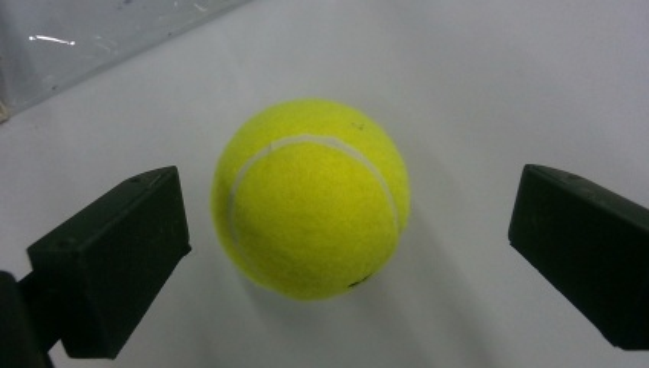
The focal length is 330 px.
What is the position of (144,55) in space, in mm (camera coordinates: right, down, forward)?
(-94, -67, 174)

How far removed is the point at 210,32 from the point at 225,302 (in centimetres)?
13.7

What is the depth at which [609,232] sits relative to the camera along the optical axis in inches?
2.56

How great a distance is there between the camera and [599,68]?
164 mm

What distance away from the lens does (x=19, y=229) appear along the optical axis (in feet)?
0.502

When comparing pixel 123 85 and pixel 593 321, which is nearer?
pixel 593 321

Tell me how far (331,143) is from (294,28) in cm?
11.2

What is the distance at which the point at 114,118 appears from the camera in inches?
6.52

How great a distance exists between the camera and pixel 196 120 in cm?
16.4

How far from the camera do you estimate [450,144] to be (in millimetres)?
156

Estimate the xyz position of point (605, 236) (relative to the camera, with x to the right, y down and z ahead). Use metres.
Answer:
(0.056, 0.011, 0.066)

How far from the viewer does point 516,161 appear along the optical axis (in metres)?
0.153

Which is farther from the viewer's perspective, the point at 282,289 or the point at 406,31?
the point at 406,31

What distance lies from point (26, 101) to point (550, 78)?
0.865 feet

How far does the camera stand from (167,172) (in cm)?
8.4

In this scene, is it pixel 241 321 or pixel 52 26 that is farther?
pixel 52 26

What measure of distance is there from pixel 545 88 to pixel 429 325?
0.415ft
